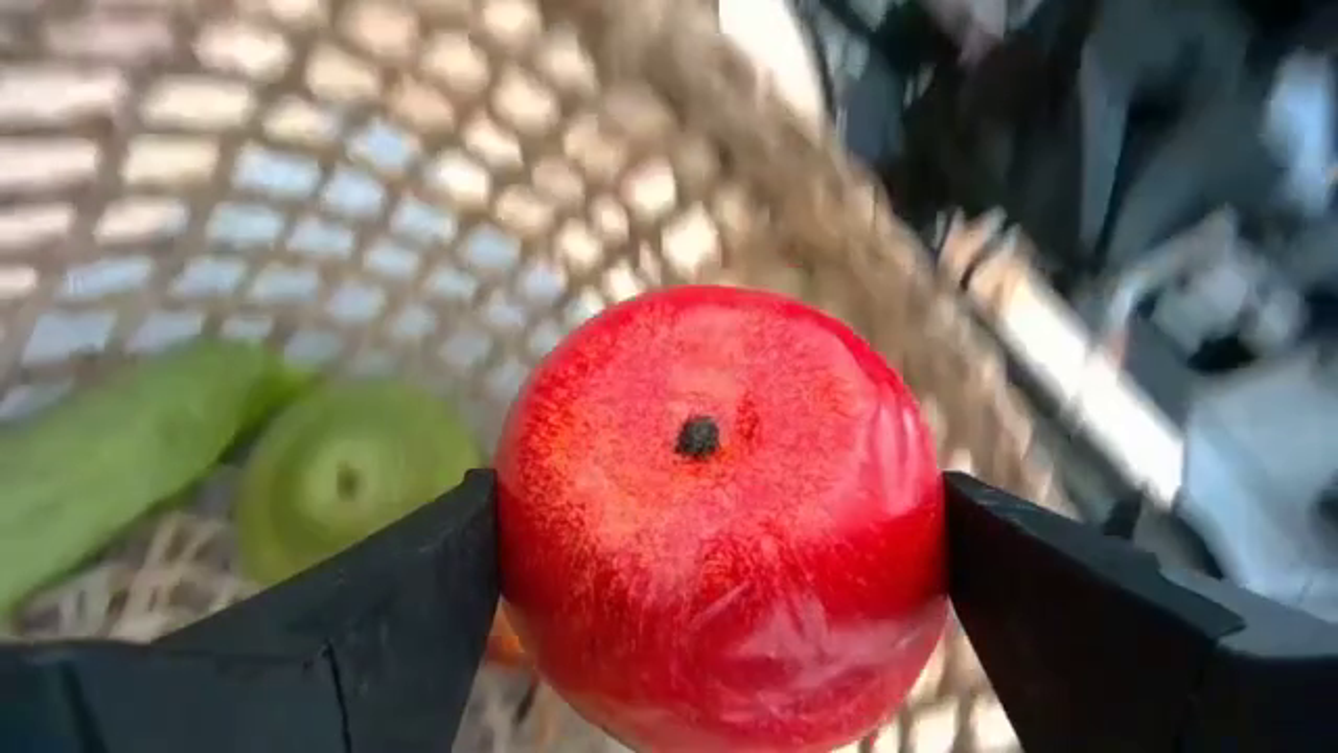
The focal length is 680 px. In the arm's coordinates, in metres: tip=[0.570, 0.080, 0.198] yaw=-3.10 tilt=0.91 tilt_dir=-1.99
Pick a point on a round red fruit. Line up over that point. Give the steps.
Round red fruit: at (720, 513)
Going straight down, the gripper lands at: (731, 497)
Gap right in the picture ≈ -0.013 m
Gap up in the picture ≈ -0.007 m
Picture right, in the arm's axes = (cos(yaw), sin(yaw)) = (cos(-3.10), sin(-3.10)) = (-0.999, -0.042)
Picture up, in the arm's axes = (-sin(yaw), cos(yaw)) = (0.042, -0.999)
Move = gap right × picture right + gap up × picture up = -0.013 × (-0.999, -0.042) + (-0.007) × (0.042, -0.999) = (0.013, 0.008) m
Target = tip + move = (0.570, 0.080) + (0.013, 0.008) = (0.583, 0.088) m
Length of the move = √(0.013² + 0.008²) = 0.015 m
Lined up to begin with (within 0.02 m)? 0.015 < 0.02, so yes
